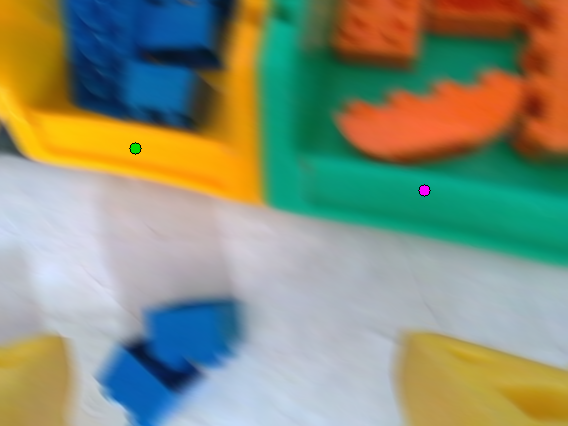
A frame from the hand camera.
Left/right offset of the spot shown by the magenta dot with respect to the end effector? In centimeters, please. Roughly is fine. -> The side offset from the fingertips to the spot shown by the magenta dot works out to 6 cm right.
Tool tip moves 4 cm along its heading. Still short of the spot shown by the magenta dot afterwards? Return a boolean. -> true
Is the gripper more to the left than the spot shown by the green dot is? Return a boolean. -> false
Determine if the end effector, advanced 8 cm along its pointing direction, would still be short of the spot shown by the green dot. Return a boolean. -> true
